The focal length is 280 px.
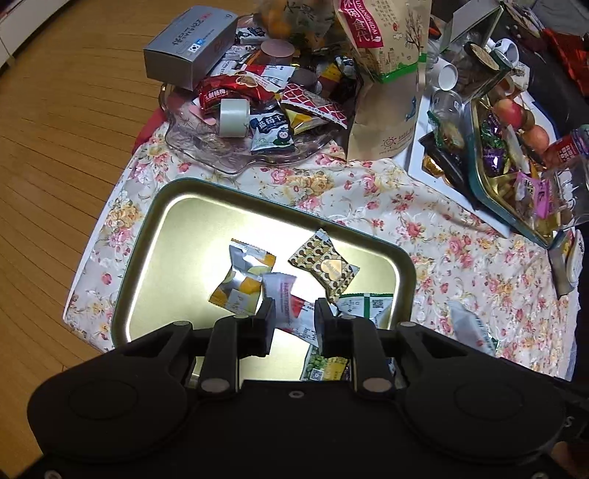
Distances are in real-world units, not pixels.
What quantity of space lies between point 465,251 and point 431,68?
0.285 m

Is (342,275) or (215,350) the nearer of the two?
(215,350)

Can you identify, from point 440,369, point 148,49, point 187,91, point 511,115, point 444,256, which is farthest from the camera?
point 511,115

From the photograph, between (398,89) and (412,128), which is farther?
(412,128)

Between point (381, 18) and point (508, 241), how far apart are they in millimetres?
401

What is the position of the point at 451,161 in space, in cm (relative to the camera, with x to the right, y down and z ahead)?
(23.6, -12.0, 36.0)

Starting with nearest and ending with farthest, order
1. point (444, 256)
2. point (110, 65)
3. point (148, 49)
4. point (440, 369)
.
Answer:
point (440, 369) → point (148, 49) → point (444, 256) → point (110, 65)

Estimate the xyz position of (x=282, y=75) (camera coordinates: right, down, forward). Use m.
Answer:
(-0.021, -0.225, 0.327)

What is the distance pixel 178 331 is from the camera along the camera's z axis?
86mm

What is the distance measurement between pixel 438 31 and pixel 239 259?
0.656 m

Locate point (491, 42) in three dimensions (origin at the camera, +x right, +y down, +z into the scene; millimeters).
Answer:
(402, -410, 345)

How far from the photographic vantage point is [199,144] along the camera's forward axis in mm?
289

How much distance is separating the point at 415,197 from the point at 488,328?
0.246 m

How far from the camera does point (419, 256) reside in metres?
0.344

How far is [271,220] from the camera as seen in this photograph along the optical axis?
0.312 m

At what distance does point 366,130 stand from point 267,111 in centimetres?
12.6

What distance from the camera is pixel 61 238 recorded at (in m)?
0.534

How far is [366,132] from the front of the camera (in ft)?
1.024

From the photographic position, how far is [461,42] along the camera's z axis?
363 millimetres

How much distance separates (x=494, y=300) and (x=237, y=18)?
0.582 m

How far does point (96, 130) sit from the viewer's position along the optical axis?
2.040 feet

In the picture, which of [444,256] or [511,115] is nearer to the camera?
[444,256]

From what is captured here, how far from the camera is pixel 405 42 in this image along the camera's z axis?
23.7 centimetres
